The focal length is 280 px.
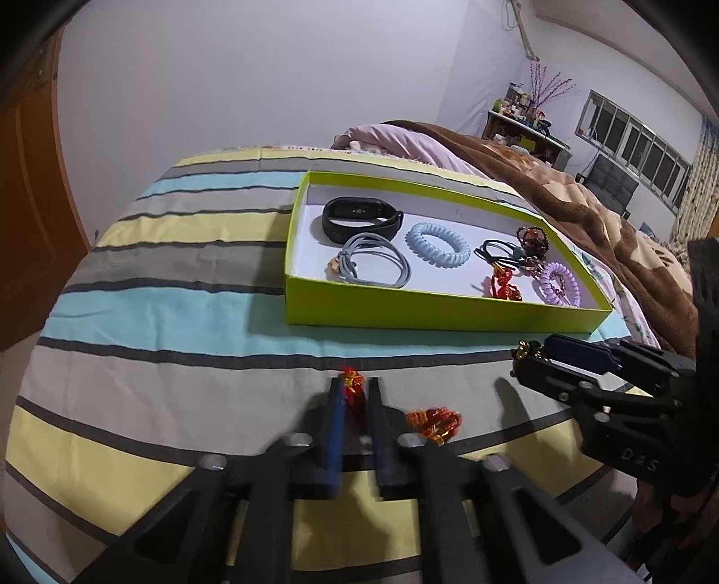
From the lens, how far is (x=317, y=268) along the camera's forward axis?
0.599 ft

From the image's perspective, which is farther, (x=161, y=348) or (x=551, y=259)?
(x=551, y=259)

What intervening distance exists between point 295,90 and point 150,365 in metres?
1.28

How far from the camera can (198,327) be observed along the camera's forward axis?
138mm

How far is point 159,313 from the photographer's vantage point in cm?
13.7

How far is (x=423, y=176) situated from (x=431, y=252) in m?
0.22

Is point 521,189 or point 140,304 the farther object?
point 521,189

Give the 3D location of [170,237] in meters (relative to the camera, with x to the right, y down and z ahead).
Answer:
(-0.153, -0.063, 0.184)

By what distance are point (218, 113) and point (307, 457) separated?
4.033ft

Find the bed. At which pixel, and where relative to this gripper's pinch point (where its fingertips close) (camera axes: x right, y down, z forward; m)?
(148, 310), offset (-0.129, -0.037, 0.006)

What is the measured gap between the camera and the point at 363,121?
1.22 m

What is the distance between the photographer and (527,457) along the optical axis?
0.12 meters

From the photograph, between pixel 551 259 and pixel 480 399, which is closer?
pixel 480 399

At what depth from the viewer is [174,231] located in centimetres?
19.0

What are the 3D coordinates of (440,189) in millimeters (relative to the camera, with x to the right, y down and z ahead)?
(84, -123, 246)

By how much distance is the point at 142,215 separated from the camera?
20.1cm

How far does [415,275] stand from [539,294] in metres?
0.13

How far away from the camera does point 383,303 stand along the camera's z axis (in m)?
0.14
